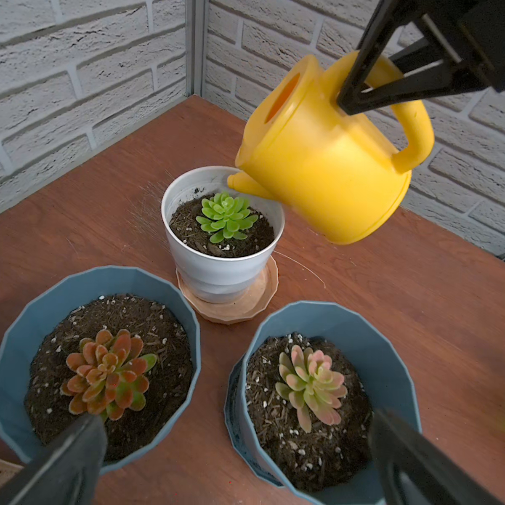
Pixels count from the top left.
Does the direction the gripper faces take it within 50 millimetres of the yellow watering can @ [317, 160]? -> no
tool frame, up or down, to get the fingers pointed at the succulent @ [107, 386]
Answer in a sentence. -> In the end effector's frame, the vertical direction toward the succulent @ [107, 386] is down.
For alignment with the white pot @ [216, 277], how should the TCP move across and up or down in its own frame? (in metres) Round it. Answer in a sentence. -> The in-plane displacement from the gripper axis to the white pot @ [216, 277] amounts to 0.02 metres left and 0.06 metres down.
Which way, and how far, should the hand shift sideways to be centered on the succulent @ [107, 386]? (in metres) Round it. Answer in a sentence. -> The left-right offset of the succulent @ [107, 386] with respect to the end effector is 0.10 metres left.
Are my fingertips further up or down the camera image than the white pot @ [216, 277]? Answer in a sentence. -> The fingertips are further down in the camera image.
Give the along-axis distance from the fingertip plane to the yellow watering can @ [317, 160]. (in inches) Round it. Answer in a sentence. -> The forward distance from the fingertips along the approach axis to the yellow watering can @ [317, 160] is 6 inches.
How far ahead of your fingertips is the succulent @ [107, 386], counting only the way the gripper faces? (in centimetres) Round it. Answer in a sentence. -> The forward distance from the fingertips along the approach axis to the succulent @ [107, 386] is 9 centimetres.
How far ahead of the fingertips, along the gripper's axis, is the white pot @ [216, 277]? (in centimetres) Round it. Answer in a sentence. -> The forward offset of the white pot @ [216, 277] from the gripper's fingertips along the gripper's axis is 20 centimetres.
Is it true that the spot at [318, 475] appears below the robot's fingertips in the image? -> Yes.
